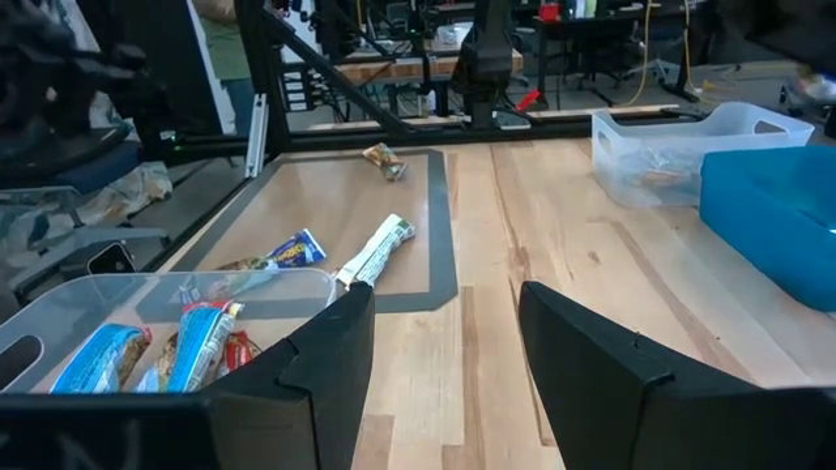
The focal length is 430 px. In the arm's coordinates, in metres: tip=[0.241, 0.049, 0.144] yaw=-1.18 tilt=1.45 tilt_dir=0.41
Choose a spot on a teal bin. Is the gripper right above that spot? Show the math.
Teal bin: at (767, 196)
Where the gripper would land: below the image
Offset right in the image ≈ 0.268 m
Offset up in the image ≈ 0.233 m
Image right, in the arm's axes = (cos(yaw), sin(yaw)) = (cos(-1.18), sin(-1.18)) = (0.381, -0.925)
Image up, in the arm's axes = (-sin(yaw), cos(yaw)) = (0.925, 0.381)
Move = offset right × image right + offset up × image up = 0.268 × (0.381, -0.925) + 0.233 × (0.925, 0.381) = (0.318, -0.159) m
Goal = tip + move = (0.241, 0.049) + (0.318, -0.159) = (0.559, -0.110) m
Distance to move = √(0.318² + (-0.159)²) = 0.356 m
Lined up (within 0.02 m)? 0.356 ≥ 0.02, so no
